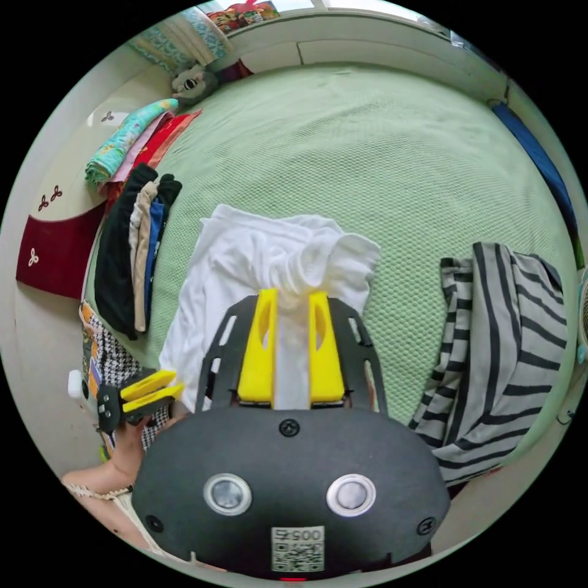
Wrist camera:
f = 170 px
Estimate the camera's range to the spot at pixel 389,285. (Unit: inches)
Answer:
It's 7.0 in away.
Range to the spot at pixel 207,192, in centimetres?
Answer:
It's about 28.3 cm away.
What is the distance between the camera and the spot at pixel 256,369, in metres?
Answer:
0.068 m or so.
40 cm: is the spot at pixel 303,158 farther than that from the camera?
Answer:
No.
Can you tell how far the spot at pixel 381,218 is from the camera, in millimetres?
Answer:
I'd estimate 189 mm.
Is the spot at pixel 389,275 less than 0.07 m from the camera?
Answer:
No.
